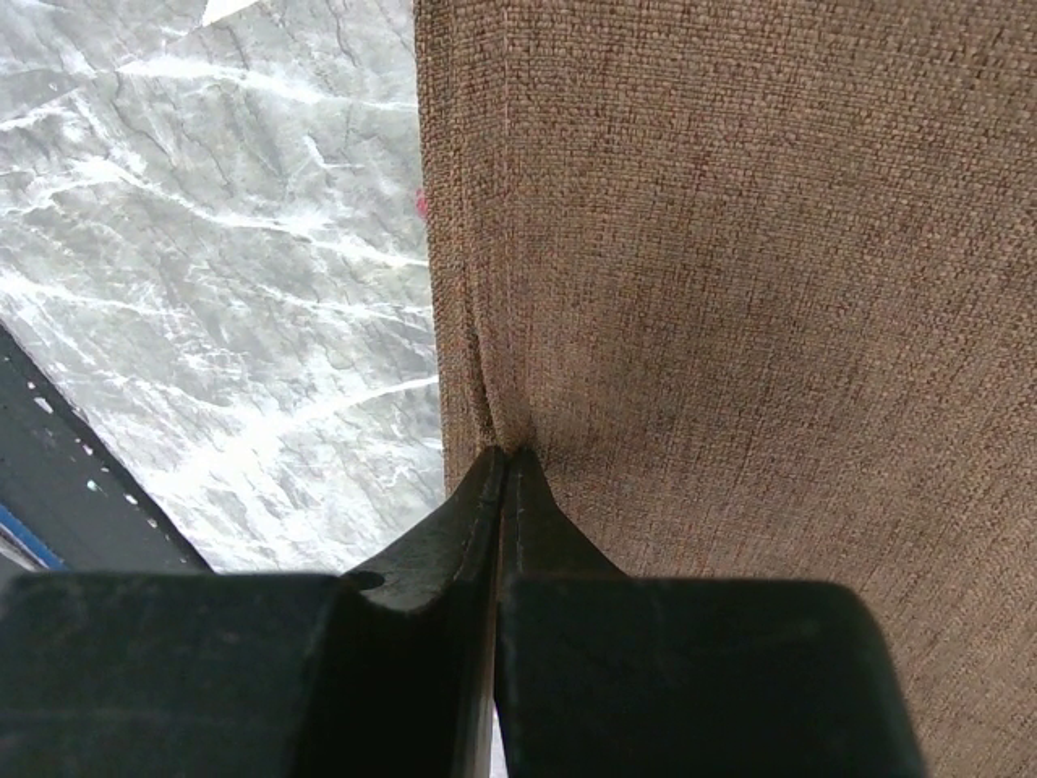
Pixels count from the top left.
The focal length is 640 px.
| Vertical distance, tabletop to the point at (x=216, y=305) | 0 cm |
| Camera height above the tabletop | 11 cm |
